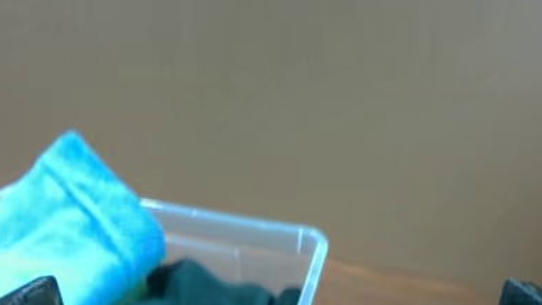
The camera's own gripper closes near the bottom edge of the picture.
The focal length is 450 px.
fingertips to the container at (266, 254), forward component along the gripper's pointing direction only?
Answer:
12.7 inches
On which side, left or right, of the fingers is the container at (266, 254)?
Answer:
left
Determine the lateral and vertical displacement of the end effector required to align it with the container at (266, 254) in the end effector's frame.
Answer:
left 1.2 inches, down 9.9 inches
